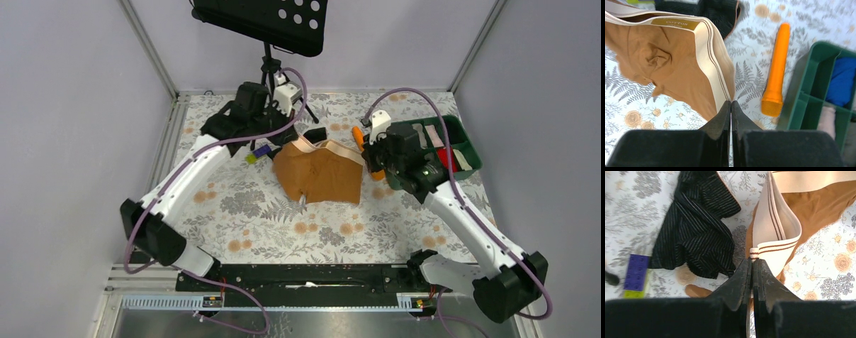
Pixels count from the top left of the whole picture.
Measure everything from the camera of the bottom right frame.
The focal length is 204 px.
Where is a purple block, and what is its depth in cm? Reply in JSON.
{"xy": [636, 270], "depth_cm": 35.8}
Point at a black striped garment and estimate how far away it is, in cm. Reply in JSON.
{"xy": [695, 222], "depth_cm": 37.5}
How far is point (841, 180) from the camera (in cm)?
24.3
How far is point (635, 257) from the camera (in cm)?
36.0
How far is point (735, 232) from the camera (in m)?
0.413
